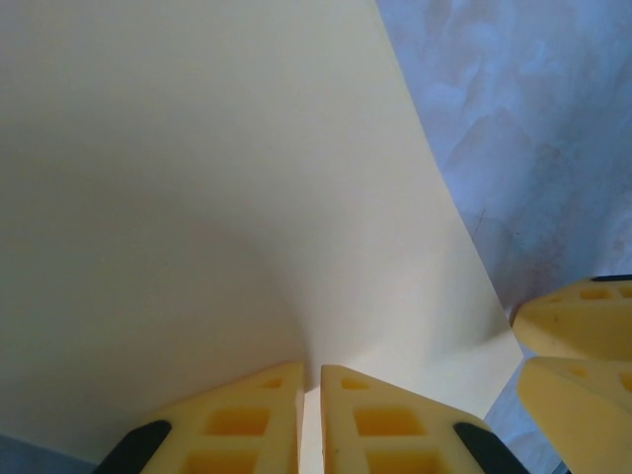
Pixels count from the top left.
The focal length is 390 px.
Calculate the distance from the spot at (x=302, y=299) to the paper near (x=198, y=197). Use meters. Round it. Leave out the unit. 0.03
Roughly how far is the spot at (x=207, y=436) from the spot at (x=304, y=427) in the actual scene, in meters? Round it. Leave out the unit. 0.05
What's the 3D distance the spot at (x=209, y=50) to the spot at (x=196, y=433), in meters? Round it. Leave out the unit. 0.06
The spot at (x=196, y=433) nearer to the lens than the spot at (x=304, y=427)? yes
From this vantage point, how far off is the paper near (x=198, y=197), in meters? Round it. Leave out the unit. 0.07
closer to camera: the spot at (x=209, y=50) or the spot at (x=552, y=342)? spot at (x=209, y=50)
